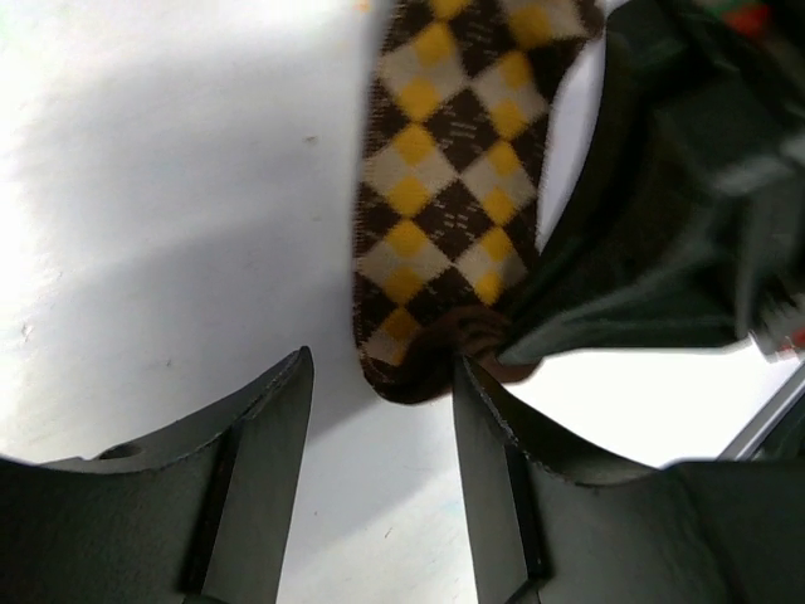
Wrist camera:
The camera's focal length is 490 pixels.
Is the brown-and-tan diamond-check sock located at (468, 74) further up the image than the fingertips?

Yes.

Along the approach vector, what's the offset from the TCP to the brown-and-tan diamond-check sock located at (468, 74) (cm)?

Around 7.5 cm.

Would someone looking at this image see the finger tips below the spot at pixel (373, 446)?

No.

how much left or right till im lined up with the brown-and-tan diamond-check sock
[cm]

Right: 2.7 cm.

